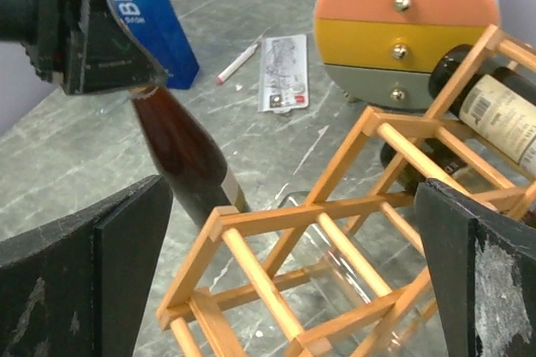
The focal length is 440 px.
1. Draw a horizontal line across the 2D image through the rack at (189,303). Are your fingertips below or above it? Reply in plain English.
The fingertips appear above the rack at (189,303) in the 2D image.
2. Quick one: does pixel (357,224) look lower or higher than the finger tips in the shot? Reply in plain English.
In the shot, pixel (357,224) appears lower than the finger tips.
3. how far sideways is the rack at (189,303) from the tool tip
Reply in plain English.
Lining my fingers up with the rack takes a sideways move of 9.7 centimeters to the left.
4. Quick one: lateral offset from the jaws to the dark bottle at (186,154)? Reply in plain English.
Seen from the wrist camera, the dark bottle at (186,154) is offset from the fingertips by 12.2 centimeters to the left.
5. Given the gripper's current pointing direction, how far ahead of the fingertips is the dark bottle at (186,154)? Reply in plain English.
The dark bottle at (186,154) lies ahead of the gripper tips, along the gripper axis, by 19.3 centimeters.
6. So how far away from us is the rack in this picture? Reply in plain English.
The camera sees the rack at a depth of 37.4 centimeters.
